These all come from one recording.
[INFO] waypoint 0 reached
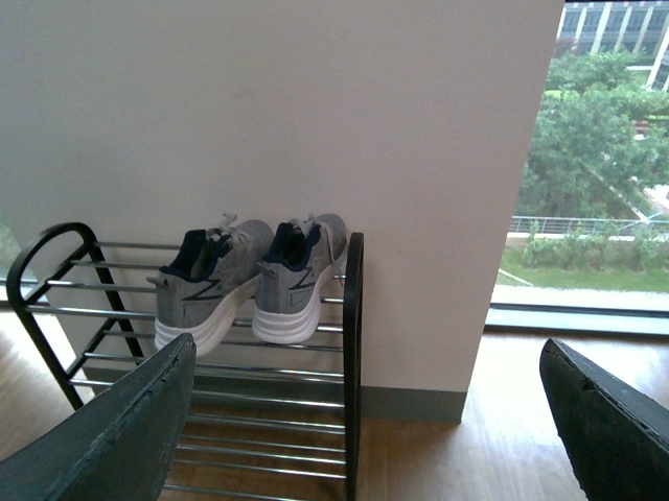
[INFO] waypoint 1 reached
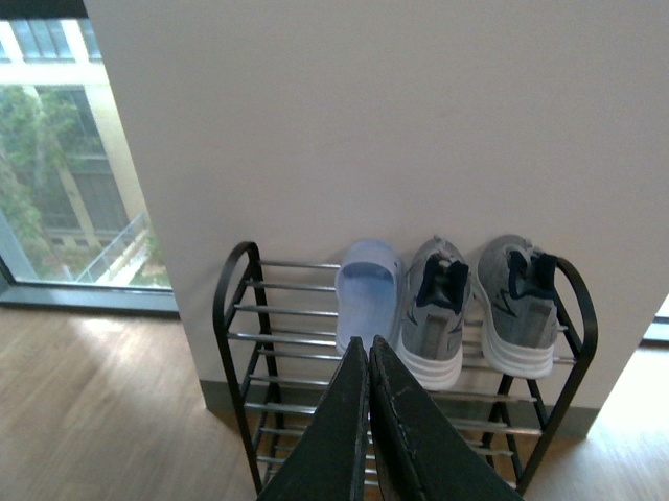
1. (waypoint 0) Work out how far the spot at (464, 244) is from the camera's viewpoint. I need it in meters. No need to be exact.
Close to 0.69 m.
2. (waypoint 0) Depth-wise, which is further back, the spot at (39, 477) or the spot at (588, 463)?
The spot at (588, 463) lies farther out.
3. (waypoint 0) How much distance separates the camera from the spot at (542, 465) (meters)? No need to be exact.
Maybe 0.91 m.
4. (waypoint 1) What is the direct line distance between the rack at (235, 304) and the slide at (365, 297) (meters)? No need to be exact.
Close to 0.20 m.
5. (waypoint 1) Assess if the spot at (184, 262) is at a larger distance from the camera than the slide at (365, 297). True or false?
true
